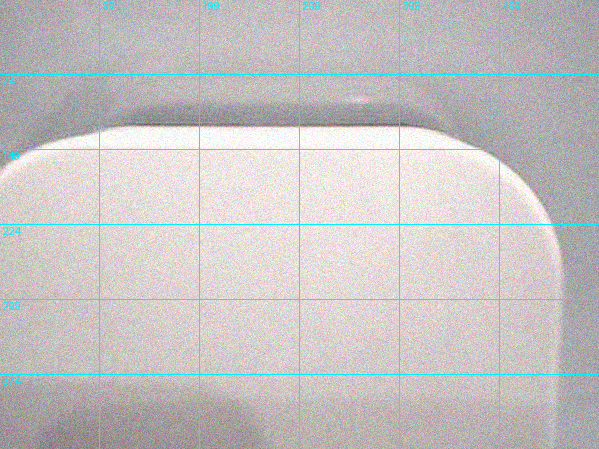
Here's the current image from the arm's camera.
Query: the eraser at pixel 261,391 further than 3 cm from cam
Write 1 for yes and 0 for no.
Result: 1
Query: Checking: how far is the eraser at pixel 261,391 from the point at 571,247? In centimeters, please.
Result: 5 cm
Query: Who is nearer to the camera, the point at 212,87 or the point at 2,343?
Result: The point at 2,343
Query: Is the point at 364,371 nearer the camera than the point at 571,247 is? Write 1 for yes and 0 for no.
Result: 1
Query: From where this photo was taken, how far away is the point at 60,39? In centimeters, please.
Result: 10 cm
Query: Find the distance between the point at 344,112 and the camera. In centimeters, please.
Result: 10 cm
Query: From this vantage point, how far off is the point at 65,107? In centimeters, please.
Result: 10 cm
